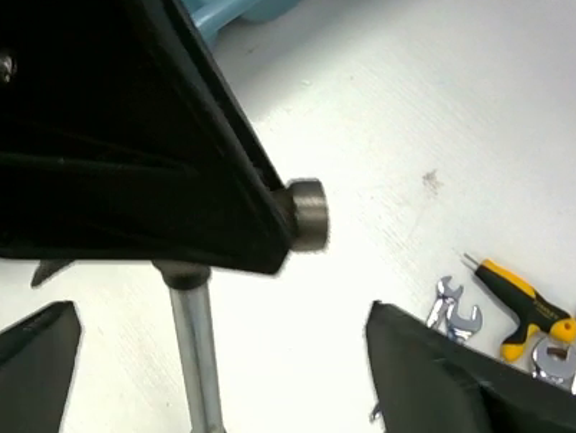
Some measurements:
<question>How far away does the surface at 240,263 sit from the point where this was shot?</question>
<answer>141 mm</answer>
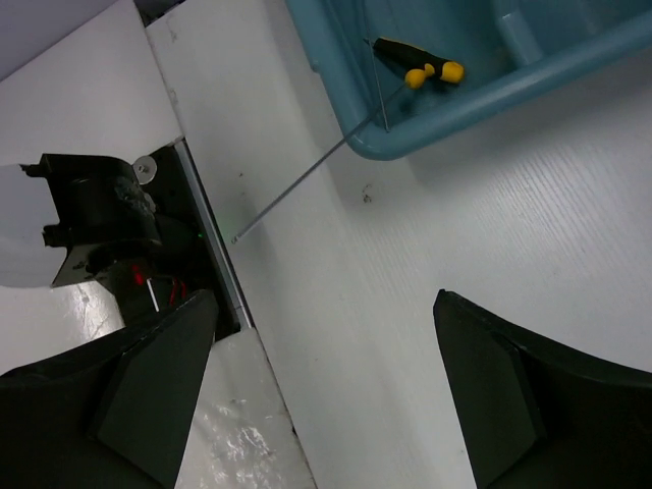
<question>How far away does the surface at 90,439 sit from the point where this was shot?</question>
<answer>72 mm</answer>
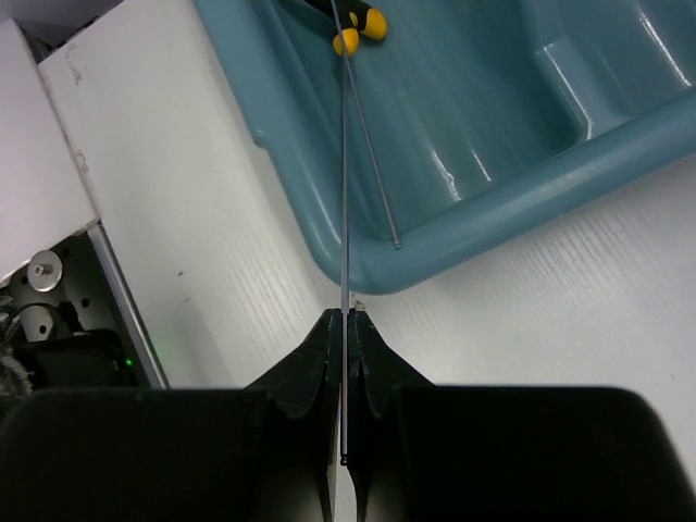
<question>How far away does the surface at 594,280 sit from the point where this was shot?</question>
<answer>231 mm</answer>
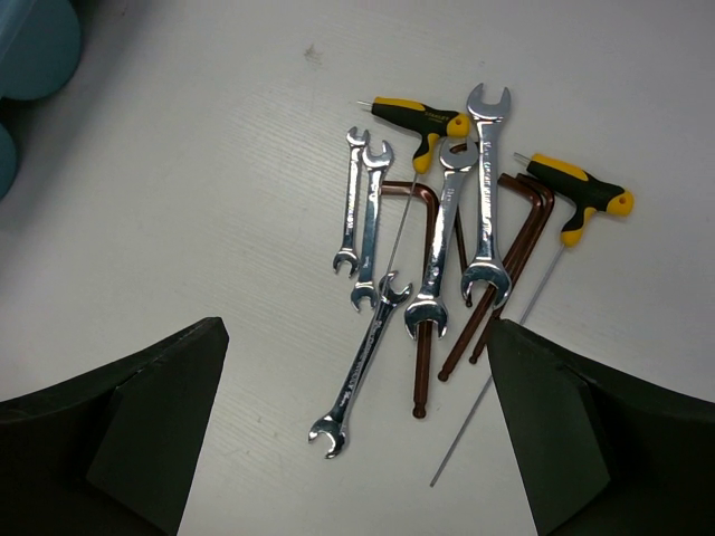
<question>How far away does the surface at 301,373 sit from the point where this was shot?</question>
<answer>342 mm</answer>
